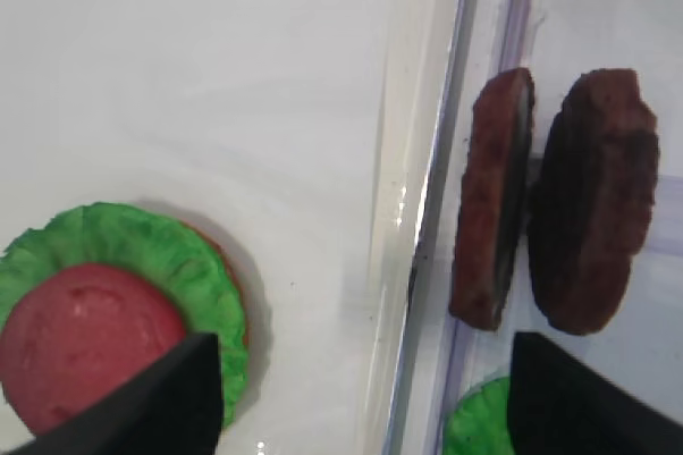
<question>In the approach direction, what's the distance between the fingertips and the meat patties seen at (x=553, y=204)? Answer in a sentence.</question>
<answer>The approach depth from the fingertips to the meat patties seen at (x=553, y=204) is about 9.2 cm.</answer>
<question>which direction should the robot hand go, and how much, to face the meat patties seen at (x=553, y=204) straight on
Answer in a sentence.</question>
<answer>You point straight at the meat patties seen at (x=553, y=204) after moving 7.0 cm to the right and 1.0 cm up.</answer>
